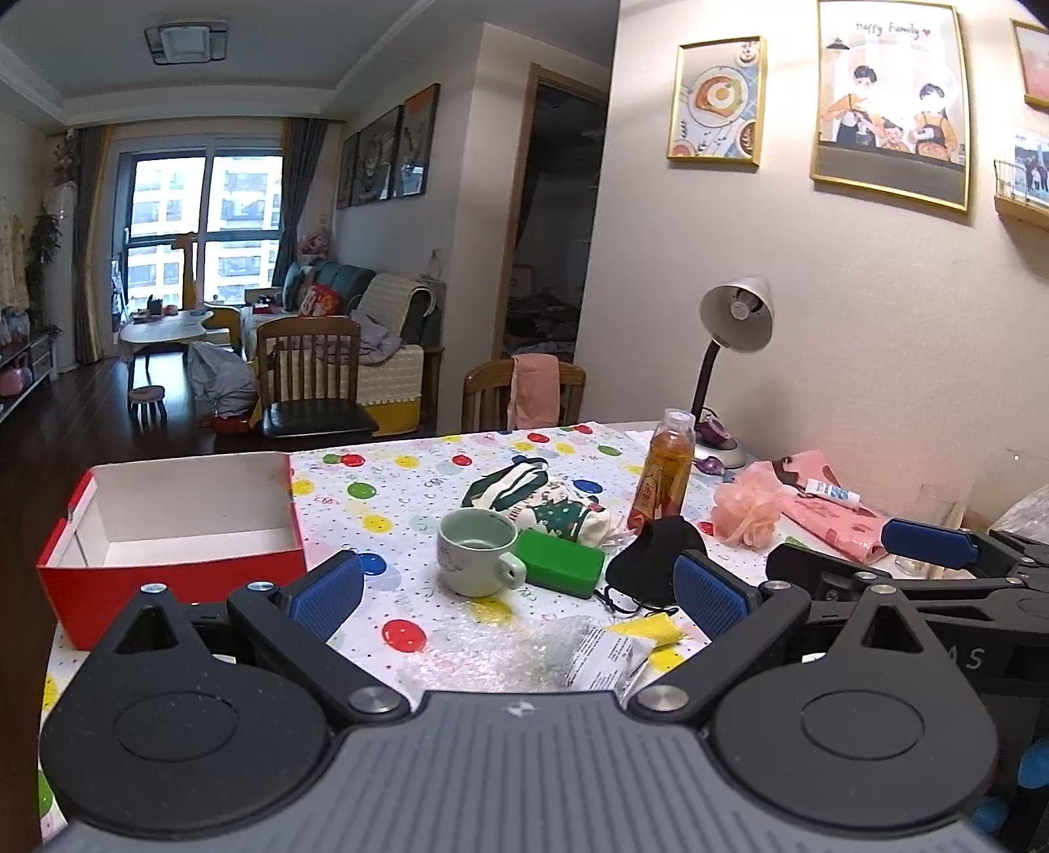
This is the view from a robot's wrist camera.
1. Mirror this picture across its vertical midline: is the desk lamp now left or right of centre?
Left.
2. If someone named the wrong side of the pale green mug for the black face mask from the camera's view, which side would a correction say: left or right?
Right.
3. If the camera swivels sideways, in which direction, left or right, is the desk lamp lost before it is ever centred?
Left.
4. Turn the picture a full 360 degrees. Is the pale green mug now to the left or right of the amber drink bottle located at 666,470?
Left.
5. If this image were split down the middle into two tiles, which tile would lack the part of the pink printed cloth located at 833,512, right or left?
Left.
